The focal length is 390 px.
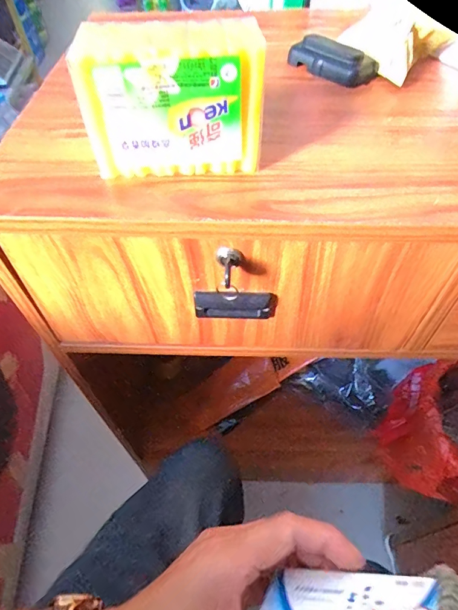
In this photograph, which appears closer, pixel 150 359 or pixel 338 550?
pixel 338 550

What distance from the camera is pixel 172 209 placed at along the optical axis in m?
0.335

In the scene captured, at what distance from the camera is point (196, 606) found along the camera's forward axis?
19.9 cm

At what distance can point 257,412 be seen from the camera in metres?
0.940

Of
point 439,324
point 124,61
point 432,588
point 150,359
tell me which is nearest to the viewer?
point 432,588

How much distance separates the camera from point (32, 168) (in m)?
0.367

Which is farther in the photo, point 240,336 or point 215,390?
point 215,390

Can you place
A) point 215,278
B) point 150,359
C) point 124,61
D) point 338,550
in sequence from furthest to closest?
point 150,359 → point 215,278 → point 124,61 → point 338,550

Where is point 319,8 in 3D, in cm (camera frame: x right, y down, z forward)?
(15.7, -51.6, 67.7)

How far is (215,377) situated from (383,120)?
0.639 metres

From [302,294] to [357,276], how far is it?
56 millimetres

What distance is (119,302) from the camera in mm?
415

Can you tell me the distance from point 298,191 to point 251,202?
0.150 feet

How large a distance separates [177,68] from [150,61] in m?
0.020

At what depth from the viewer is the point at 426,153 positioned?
0.378 meters

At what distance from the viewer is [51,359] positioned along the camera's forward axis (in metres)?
1.036

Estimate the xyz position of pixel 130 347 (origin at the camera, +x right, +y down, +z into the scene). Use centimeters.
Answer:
(-12.3, 5.3, 48.3)

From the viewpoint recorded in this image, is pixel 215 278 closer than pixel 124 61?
No

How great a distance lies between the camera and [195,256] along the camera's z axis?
357 mm

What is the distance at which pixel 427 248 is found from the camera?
34.1 centimetres

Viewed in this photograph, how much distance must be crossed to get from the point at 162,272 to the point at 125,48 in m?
0.181

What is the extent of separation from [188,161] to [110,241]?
100mm

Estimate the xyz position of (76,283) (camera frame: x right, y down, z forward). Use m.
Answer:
(-0.153, -0.021, 0.390)
